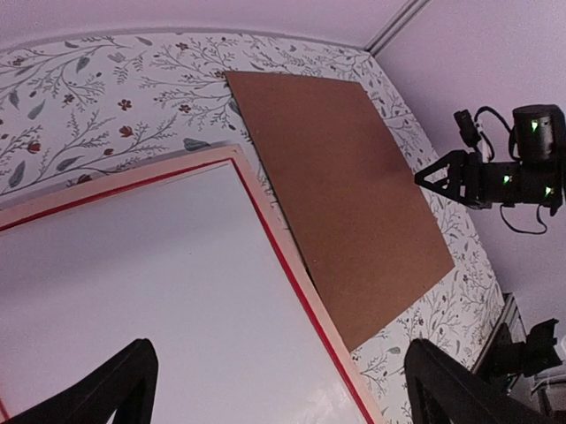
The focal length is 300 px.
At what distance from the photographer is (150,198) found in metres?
0.275

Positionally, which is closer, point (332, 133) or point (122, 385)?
point (122, 385)

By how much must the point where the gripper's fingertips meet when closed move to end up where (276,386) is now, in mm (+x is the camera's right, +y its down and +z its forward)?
(-4, 124, 168)

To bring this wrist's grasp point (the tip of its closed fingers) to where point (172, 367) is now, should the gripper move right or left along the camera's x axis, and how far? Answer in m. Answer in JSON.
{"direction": "left", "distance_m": 0.094}

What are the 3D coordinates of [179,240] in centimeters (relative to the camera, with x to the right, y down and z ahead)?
(-9.6, 3.1, 27.7)

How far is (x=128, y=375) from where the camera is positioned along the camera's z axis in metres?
0.073

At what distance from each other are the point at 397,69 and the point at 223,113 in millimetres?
550

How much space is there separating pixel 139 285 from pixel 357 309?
0.808 ft

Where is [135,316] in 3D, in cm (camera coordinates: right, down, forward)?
(-12.6, 9.5, 23.1)

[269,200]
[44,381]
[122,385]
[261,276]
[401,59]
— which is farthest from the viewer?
[401,59]

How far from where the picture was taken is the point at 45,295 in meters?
0.197

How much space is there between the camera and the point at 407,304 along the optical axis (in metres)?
0.385

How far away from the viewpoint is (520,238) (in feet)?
1.774

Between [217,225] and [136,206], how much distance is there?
0.083 meters

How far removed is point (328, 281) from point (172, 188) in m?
0.200

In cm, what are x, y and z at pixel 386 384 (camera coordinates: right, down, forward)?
(13.3, 22.2, 31.9)

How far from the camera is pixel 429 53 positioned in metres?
0.608

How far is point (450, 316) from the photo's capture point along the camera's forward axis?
0.426 meters

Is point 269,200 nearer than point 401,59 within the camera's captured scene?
Yes

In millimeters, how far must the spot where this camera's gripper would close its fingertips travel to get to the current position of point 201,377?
187

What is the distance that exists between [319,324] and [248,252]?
0.358 ft

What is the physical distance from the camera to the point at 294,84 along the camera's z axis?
18.02 inches

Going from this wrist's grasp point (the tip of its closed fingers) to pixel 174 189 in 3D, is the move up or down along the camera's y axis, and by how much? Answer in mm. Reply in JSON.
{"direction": "up", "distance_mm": 70}

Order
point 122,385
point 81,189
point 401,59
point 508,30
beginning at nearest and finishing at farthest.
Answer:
point 122,385
point 81,189
point 508,30
point 401,59

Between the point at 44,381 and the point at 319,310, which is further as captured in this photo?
the point at 319,310

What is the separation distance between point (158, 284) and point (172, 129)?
0.175 m

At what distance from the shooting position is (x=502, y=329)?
490 mm
